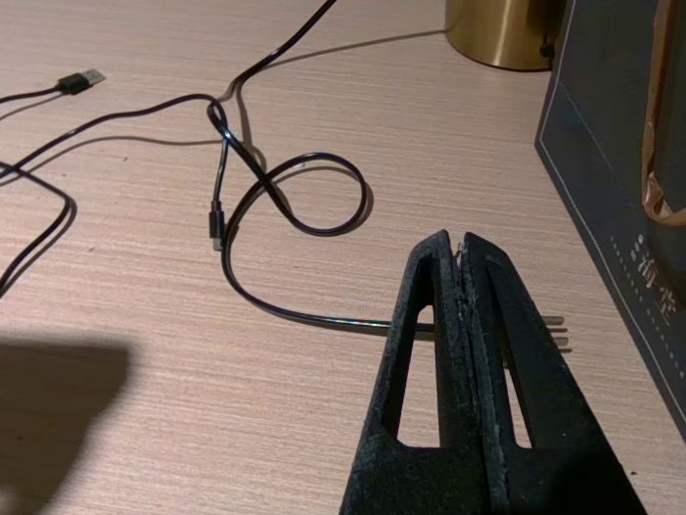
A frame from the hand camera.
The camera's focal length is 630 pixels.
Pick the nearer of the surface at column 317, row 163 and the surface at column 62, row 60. The surface at column 317, row 163
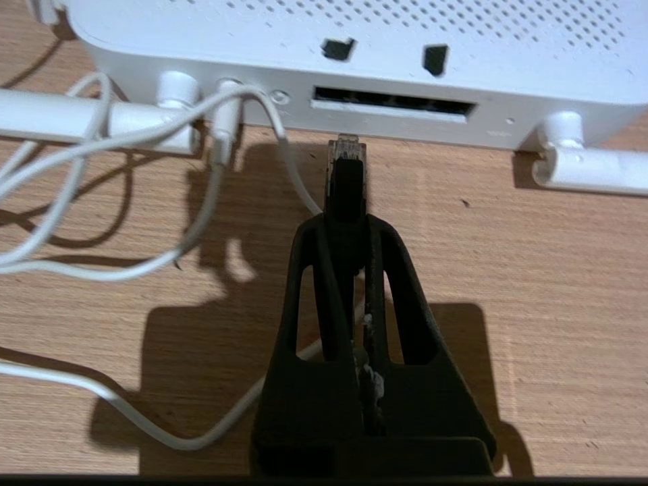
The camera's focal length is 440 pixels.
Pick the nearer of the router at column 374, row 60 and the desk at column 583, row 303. The router
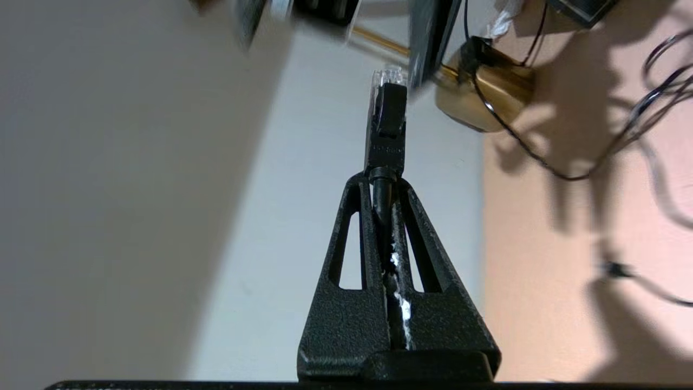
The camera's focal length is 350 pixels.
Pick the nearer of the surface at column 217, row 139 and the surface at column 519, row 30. The surface at column 217, row 139
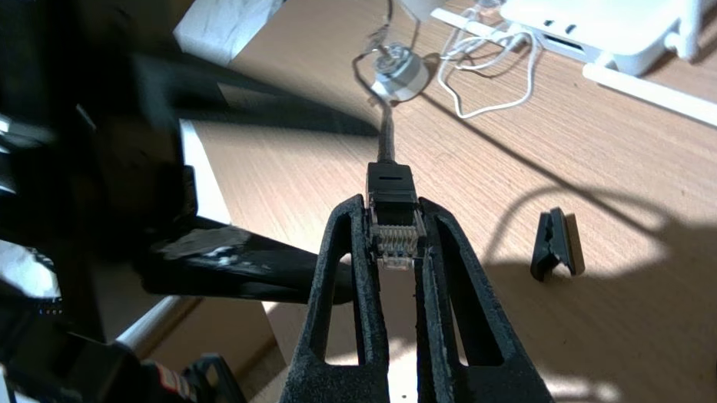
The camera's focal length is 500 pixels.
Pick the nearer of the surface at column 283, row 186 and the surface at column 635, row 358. The surface at column 635, row 358
